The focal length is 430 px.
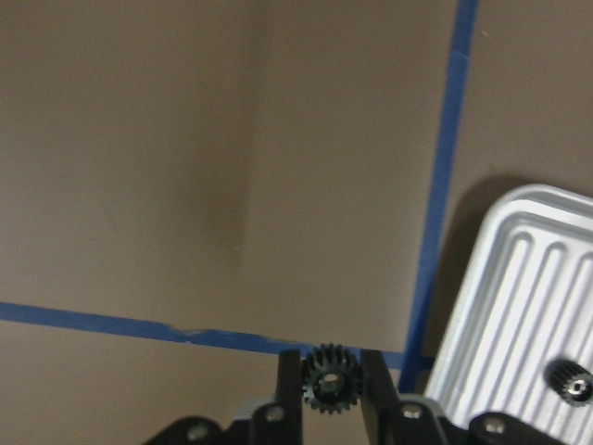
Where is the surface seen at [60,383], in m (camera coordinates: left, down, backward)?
(0.129, 0.087, -0.233)

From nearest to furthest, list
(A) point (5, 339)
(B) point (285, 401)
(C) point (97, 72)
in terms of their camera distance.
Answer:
(B) point (285, 401), (C) point (97, 72), (A) point (5, 339)

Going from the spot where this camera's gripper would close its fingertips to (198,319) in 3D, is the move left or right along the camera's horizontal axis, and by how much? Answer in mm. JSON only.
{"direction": "left", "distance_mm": 65}

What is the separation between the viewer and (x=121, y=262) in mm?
223

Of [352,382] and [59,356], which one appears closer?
[352,382]

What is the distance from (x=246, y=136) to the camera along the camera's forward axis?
0.214 meters

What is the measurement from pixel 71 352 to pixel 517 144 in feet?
0.847

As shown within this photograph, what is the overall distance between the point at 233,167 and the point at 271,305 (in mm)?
75

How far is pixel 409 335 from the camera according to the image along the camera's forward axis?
0.236 meters

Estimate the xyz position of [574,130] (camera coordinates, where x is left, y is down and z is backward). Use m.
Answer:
(-0.141, -0.047, -0.220)

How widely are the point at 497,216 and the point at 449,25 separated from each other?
98mm

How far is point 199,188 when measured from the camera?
218 mm

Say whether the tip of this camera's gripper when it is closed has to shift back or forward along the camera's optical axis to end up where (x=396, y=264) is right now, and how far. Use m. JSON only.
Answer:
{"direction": "forward", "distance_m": 0.068}

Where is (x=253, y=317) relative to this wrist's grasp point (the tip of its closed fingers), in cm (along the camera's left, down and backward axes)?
(3.6, -0.7, -7.1)

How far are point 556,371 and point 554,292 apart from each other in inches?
1.77

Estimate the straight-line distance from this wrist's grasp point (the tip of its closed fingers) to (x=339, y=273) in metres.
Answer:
0.075

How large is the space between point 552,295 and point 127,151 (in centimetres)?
23.5

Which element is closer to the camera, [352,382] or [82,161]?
[352,382]

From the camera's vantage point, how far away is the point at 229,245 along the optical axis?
0.223 m

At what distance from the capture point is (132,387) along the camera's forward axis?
0.235 meters

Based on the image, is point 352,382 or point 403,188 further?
point 403,188

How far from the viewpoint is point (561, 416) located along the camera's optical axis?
246 mm

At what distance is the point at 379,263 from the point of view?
22.8 centimetres

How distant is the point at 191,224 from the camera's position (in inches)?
8.69

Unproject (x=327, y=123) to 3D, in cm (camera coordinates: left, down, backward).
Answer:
(-1.4, -4.9, -21.4)

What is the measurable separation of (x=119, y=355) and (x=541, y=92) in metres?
0.258

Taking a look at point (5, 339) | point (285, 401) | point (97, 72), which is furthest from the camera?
point (5, 339)
